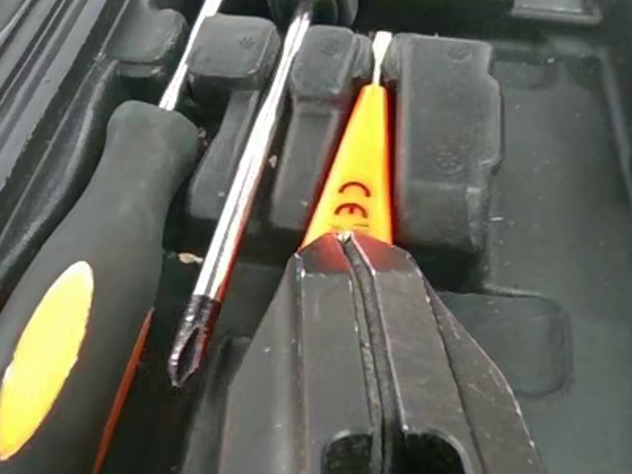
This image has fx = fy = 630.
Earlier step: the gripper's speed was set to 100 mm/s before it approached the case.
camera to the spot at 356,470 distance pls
Approx. 5.8 centimetres.
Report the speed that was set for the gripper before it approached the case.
The gripper's speed was set to 100 mm/s.
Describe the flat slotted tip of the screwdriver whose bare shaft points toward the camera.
Its tip is a cross shape, not flat.
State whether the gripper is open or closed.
Almost fully closed.
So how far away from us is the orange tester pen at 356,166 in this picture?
Approx. 11.4 centimetres.
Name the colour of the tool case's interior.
The inside of the tool case is black.
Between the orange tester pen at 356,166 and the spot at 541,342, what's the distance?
Approx. 4.5 centimetres.
